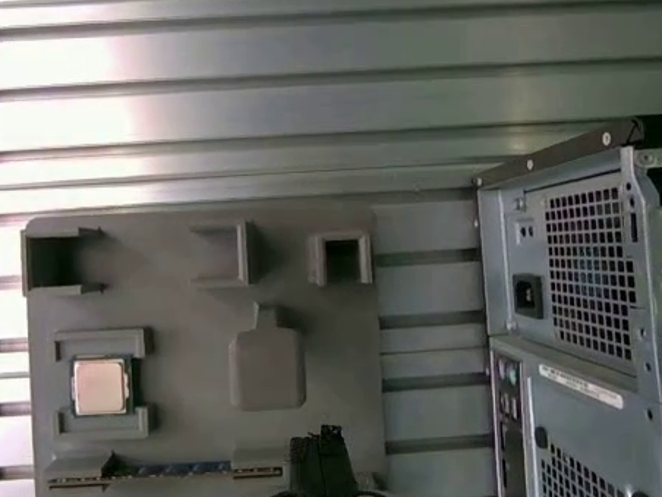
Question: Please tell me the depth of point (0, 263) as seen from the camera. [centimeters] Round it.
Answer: 35 cm

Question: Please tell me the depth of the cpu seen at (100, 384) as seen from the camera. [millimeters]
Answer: 338 mm

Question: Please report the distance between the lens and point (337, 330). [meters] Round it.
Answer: 0.37 m

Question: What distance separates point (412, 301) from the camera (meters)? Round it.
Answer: 0.38 m

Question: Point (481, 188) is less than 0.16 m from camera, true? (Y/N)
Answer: N

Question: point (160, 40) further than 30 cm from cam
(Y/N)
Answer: Y

